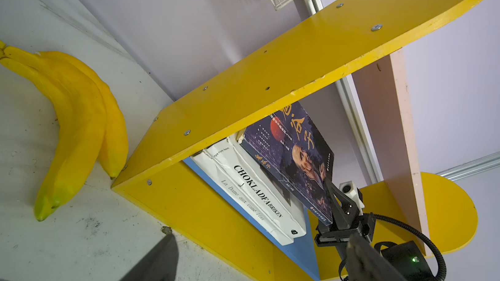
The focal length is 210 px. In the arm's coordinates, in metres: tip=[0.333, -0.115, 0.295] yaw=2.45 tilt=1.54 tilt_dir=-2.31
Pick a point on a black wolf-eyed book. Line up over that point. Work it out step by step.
Black wolf-eyed book: at (281, 140)
Going straight down, the gripper lands: below the picture
Offset right in the picture ≈ 0.087 m
Offset up in the picture ≈ 0.212 m
Picture right, in the arm's axes = (cos(yaw), sin(yaw)) = (cos(2.45), sin(2.45)) = (-0.770, 0.638)
Picture up, in the arm's axes = (-sin(yaw), cos(yaw)) = (-0.638, -0.770)
Move = offset right × picture right + offset up × picture up = 0.087 × (-0.770, 0.638) + 0.212 × (-0.638, -0.770) = (-0.202, -0.108) m
Target = tip + move = (0.333, -0.115) + (-0.202, -0.108) = (0.131, -0.223) m
Distance to move = √((-0.202)² + (-0.108)²) = 0.229 m
Lined up already (within 0.02 m)? 0.229 ≥ 0.02, so no
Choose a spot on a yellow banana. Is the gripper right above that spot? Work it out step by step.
Yellow banana: at (115, 144)
Going straight down, the gripper lands: below the picture
Offset right in the picture ≈ -0.042 m
Offset up in the picture ≈ 0.181 m
Picture right, in the arm's axes = (cos(yaw), sin(yaw)) = (cos(2.45), sin(2.45)) = (-0.770, 0.638)
Picture up, in the arm's axes = (-sin(yaw), cos(yaw)) = (-0.638, -0.770)
Move = offset right × picture right + offset up × picture up = -0.042 × (-0.770, 0.638) + 0.181 × (-0.638, -0.770) = (-0.083, -0.166) m
Target = tip + move = (0.333, -0.115) + (-0.083, -0.166) = (0.250, -0.281) m
Distance to move = √((-0.083)² + (-0.166)²) = 0.186 m
Lined up (within 0.02 m)? 0.186 ≥ 0.02, so no
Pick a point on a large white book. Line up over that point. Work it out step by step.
Large white book: at (206, 162)
Going straight down, the gripper lands: below the picture
Offset right in the picture ≈ 0.034 m
Offset up in the picture ≈ 0.160 m
Picture right, in the arm's axes = (cos(yaw), sin(yaw)) = (cos(2.45), sin(2.45)) = (-0.770, 0.638)
Picture up, in the arm's axes = (-sin(yaw), cos(yaw)) = (-0.638, -0.770)
Move = offset right × picture right + offset up × picture up = 0.034 × (-0.770, 0.638) + 0.160 × (-0.638, -0.770) = (-0.128, -0.102) m
Target = tip + move = (0.333, -0.115) + (-0.128, -0.102) = (0.205, -0.217) m
Distance to move = √((-0.128)² + (-0.102)²) = 0.164 m
Lined up already (within 0.02 m)? 0.164 ≥ 0.02, so no
